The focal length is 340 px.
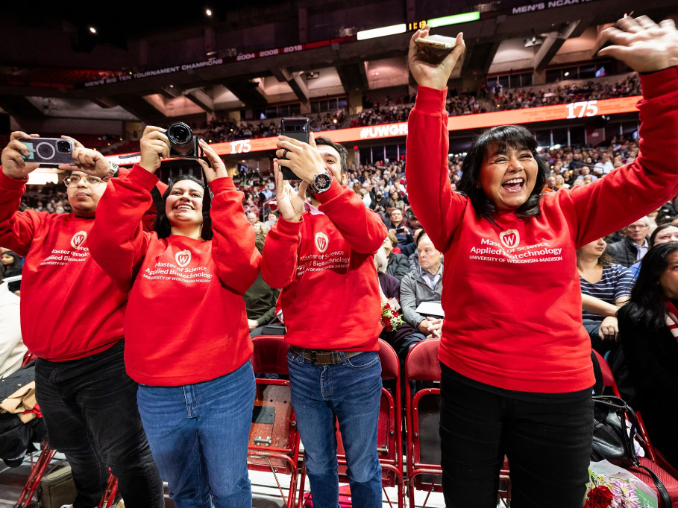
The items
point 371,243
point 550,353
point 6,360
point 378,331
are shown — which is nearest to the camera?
point 550,353

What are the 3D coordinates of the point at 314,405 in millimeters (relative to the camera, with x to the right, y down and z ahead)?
(-102, 635, 1410)

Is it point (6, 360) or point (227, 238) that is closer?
point (227, 238)

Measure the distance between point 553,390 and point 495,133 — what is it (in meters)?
0.83

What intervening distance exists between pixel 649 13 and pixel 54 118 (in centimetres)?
3107

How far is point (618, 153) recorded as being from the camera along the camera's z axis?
11681 millimetres

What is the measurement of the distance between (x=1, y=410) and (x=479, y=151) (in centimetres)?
312

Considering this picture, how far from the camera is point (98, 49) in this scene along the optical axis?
814 inches

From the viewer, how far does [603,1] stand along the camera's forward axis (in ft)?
40.8

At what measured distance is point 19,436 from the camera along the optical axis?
6.97 feet

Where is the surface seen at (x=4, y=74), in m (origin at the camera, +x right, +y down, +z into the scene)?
(-18.60, -10.03, 18.81)

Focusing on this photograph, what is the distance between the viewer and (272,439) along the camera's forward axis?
2034 mm

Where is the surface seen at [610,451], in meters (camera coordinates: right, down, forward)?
(1.36, 0.99, 1.69)

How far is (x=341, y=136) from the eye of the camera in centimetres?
1591

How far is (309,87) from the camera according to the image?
67.2 feet

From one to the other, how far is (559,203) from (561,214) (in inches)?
2.1

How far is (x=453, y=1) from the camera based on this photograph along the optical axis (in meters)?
15.8

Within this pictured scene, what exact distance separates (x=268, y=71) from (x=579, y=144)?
16108 millimetres

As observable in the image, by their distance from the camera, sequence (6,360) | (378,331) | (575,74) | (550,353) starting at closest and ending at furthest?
(550,353) < (378,331) < (6,360) < (575,74)

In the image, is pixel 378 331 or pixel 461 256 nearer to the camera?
pixel 461 256

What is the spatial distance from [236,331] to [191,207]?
57cm

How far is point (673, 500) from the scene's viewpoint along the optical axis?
1521mm

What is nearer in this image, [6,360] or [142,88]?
[6,360]
